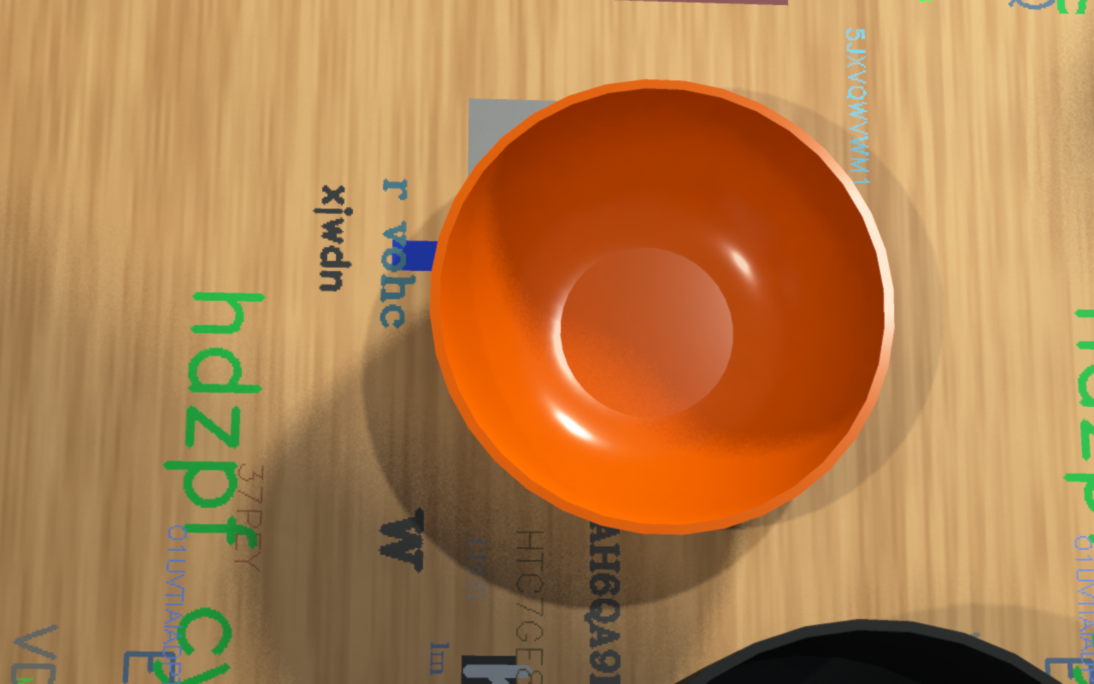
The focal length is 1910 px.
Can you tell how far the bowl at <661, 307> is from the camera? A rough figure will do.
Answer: 63 cm
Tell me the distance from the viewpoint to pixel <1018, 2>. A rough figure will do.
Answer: 66 cm
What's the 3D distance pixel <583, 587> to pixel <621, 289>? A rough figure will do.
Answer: 10 cm
